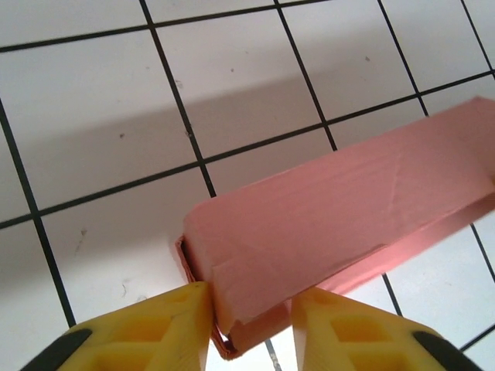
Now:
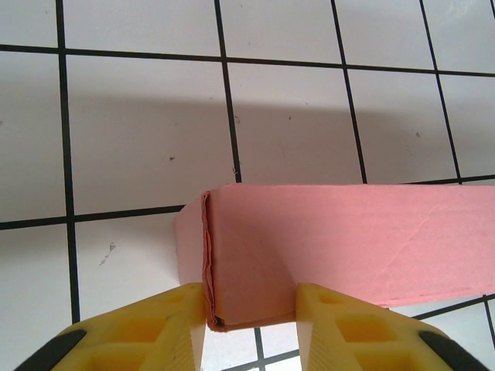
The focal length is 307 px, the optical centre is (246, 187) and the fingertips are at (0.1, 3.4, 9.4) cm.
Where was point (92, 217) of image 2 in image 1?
[57, 208]
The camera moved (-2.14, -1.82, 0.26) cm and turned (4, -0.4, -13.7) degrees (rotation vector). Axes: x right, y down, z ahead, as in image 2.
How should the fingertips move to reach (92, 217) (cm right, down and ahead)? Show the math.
In image 1: (57, 208)
Lens distortion: small
Without the rotation = (57, 208) rotated by (-4, 0.4, 13.7) degrees = (57, 184)
Shift in x = 57 - 92 = -35 px
Pixels from centre = 57 - 246 = -189 px
Depth = (focal length * move right - pixels from centre * move ahead) / shift = (307 * (-2.14) - (-189) * 0.26) / (-35) = (-656.98 - (-49.14)) / (-35) = -607.84 / (-35) = 17.4 cm
Right of the camera = (x - centre x) * depth / focal length = (92 - 246) * 17.4 / 307 = -8.7 cm
Down from the camera = (y - centre y) * depth / focal length = (217 - 187) * 17.4 / 307 = 1.7 cm
Offset = (right, down, depth) - fingertips = (-8.7, 1.7, 17.4) - (0.1, 3.4, 9.4) = (-8.8, -1.7, 8.0) cm
Between the fingers? no
